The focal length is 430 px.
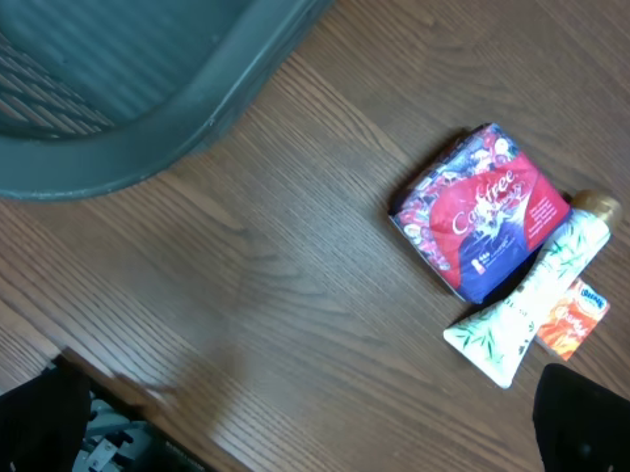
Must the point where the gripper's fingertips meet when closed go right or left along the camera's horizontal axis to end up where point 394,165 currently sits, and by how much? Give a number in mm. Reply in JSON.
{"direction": "right", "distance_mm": 83}

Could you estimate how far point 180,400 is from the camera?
41.0cm

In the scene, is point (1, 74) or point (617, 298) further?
point (617, 298)

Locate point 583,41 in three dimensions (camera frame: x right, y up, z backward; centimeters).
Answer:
(28.5, 20.7, -45.5)

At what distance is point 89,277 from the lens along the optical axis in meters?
0.393

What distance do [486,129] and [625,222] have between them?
220 millimetres

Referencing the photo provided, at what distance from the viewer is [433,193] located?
0.379m

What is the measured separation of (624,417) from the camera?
70 mm

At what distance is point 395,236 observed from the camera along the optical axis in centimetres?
43.4

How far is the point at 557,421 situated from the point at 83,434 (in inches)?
3.90

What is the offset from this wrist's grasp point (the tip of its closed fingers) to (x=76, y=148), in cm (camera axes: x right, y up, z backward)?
(-9.7, 7.1, -8.1)

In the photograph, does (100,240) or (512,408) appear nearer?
(100,240)

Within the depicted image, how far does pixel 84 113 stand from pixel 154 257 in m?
0.140

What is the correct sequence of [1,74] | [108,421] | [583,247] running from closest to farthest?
1. [1,74]
2. [108,421]
3. [583,247]

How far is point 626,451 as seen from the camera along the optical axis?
6.8cm

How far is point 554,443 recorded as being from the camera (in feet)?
0.286

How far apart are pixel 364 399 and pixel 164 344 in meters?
0.207

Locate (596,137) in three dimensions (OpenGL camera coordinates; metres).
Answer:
(0.303, 0.107, -0.462)

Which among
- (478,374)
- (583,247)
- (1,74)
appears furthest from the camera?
(478,374)

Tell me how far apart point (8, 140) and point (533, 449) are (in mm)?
542

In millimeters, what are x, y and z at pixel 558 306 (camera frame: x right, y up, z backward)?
(243, -70, -429)

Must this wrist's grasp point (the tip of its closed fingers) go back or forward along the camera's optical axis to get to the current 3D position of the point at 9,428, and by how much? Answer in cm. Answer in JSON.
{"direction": "back", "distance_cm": 2.9}

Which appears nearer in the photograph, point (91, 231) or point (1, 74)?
point (1, 74)

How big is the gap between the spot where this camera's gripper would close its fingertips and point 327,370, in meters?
0.350

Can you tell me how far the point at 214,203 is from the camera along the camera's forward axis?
40.7 centimetres

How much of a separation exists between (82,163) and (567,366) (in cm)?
50.5

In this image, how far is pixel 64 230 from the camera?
15.30 inches
